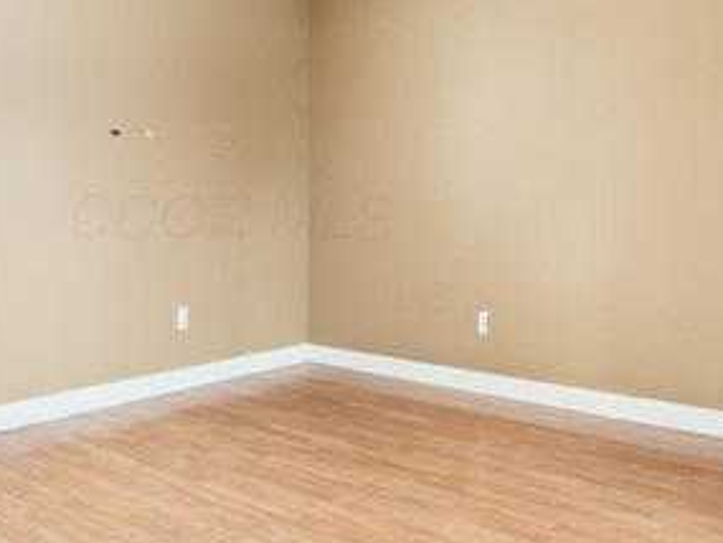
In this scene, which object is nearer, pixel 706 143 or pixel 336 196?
pixel 706 143

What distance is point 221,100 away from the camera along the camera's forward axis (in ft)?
15.1

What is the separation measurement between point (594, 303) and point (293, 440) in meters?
1.77

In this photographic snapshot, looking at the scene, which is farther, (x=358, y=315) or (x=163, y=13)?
(x=358, y=315)

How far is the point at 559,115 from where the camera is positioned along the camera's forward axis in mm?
4359

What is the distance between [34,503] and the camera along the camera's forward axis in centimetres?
268

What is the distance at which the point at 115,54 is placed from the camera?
12.7 ft

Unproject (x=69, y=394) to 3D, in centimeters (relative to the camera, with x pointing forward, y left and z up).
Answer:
(379, 149, -63)

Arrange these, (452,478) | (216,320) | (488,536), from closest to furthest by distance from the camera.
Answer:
1. (488,536)
2. (452,478)
3. (216,320)

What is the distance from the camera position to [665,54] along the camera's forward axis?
13.2ft

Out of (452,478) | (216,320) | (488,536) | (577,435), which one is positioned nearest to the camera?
(488,536)

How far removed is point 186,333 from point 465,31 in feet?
7.93

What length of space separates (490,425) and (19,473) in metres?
2.26

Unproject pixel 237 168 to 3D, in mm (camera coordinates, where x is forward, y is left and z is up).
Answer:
(4747, 791, 648)

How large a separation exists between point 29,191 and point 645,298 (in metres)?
3.10

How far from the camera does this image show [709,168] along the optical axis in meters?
3.96

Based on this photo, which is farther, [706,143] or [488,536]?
[706,143]

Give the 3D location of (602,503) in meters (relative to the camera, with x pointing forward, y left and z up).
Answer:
(3.07, -0.84, -0.83)

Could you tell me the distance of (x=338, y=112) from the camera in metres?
5.14

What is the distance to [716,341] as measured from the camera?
4.01m

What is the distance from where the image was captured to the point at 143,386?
13.8 feet

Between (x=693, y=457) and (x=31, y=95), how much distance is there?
3397 millimetres

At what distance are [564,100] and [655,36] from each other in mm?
523
